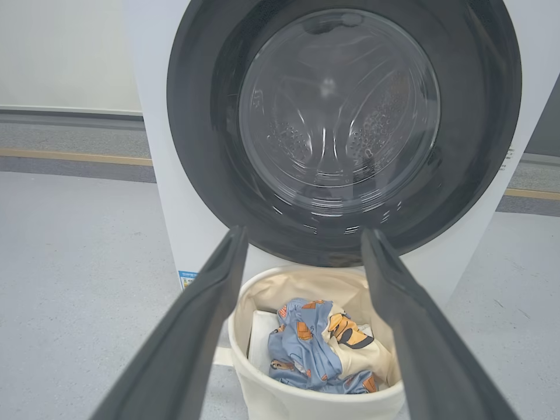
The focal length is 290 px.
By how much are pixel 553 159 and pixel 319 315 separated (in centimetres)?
156.4

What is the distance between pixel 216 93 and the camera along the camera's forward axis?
420 mm

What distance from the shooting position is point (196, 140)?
443 millimetres

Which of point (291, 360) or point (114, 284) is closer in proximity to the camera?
point (291, 360)

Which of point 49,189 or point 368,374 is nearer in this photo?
point 368,374

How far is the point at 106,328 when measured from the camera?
2.398ft

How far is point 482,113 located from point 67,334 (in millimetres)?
950

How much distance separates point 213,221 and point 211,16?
33.8cm

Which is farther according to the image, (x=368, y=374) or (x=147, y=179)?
(x=147, y=179)

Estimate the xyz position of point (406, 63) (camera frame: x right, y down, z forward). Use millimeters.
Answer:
(172, -201, 367)

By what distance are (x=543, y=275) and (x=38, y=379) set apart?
1.365 m

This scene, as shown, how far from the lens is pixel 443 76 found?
0.353 metres

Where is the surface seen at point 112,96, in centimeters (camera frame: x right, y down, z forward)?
(-80.1, -54.8, 144.7)

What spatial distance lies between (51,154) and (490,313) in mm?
1747

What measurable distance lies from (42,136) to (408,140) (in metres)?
1.655

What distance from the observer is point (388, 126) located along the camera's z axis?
16.86 inches

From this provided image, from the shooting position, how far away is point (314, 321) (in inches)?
18.68

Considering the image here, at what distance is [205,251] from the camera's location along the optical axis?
0.613m

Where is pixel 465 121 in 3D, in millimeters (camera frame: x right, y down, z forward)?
(260, -124, 370)

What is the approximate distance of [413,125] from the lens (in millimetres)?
411

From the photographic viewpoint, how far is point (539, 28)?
1.019ft

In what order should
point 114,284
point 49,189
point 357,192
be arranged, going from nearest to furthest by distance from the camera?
point 357,192 → point 114,284 → point 49,189

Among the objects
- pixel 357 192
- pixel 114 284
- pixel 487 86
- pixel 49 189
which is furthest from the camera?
pixel 49 189
